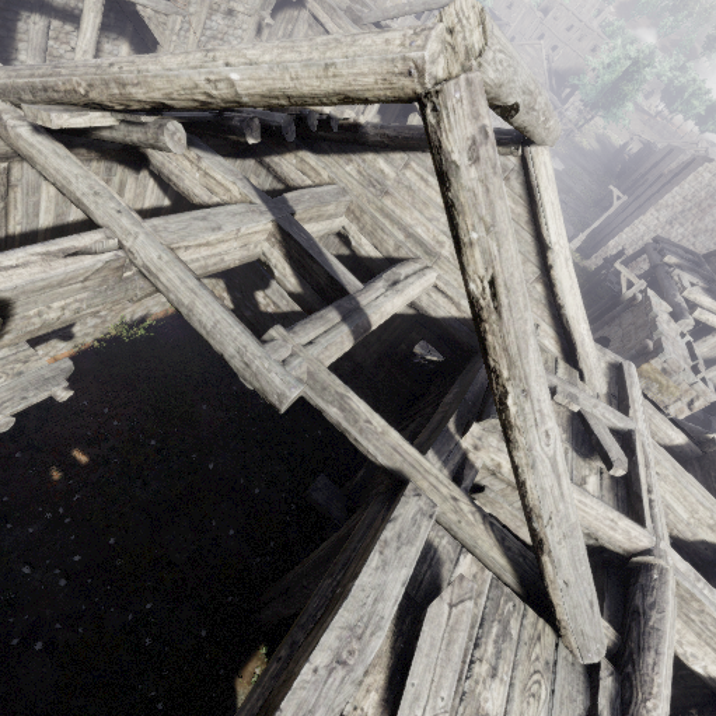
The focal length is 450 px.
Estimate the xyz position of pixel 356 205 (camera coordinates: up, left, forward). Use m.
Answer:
(2.81, 0.04, 8.38)

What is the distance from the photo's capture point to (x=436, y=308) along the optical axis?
849 centimetres

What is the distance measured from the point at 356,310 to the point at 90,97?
3610mm

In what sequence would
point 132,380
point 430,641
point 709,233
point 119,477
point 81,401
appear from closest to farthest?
point 430,641 → point 119,477 → point 81,401 → point 132,380 → point 709,233

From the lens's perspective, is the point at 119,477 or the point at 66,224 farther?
the point at 119,477

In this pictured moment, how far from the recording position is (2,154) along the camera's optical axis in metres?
5.30

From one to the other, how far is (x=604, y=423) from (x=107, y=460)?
8.76 meters

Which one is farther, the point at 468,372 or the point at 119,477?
the point at 119,477

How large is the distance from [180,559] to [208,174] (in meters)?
6.65

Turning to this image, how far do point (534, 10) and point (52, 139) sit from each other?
77.4 m

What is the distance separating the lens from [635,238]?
3248 cm

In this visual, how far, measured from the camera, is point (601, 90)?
196ft

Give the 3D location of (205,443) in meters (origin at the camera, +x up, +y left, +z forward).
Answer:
(-1.90, 3.38, 9.74)

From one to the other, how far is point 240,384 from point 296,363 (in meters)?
6.96

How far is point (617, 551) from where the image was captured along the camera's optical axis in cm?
529

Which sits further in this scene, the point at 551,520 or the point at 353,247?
the point at 353,247

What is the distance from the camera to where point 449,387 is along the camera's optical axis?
8187mm

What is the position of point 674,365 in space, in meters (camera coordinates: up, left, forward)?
(-0.23, -9.05, 13.20)

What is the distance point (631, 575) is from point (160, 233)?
6534mm

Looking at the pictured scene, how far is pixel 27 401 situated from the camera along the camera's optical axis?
595cm

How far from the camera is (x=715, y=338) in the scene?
19332mm

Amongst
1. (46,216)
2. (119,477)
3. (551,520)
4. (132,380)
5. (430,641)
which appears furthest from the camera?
(132,380)

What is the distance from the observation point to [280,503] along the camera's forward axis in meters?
9.75
